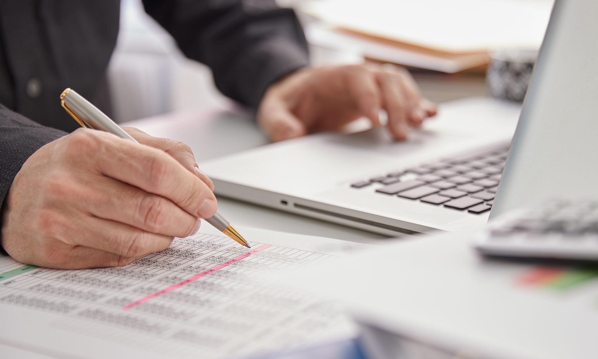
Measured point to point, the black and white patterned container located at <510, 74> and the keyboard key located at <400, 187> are 40 cm apart.
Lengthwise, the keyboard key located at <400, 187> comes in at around 4 cm.
